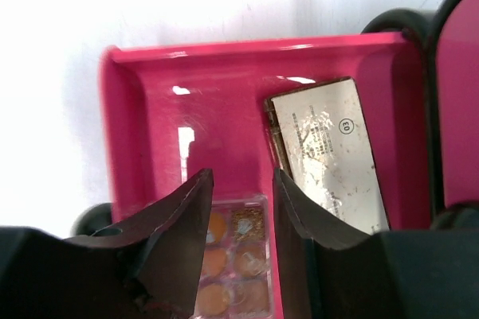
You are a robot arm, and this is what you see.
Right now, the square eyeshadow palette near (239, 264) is 5.6 centimeters from the gripper tips.
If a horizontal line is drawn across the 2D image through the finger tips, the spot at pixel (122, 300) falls below it.
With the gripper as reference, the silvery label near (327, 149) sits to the right.
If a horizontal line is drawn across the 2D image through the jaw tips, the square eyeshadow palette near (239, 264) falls below it.
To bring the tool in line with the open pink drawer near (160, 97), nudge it left.
